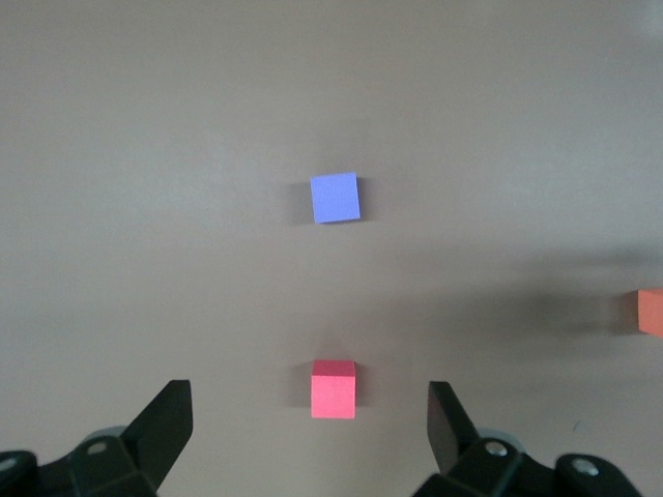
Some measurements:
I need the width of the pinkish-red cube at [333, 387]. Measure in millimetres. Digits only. 62
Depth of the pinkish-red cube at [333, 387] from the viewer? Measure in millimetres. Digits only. 555
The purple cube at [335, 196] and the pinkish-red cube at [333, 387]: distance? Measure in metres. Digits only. 0.263
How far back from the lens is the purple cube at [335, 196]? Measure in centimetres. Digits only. 52.2
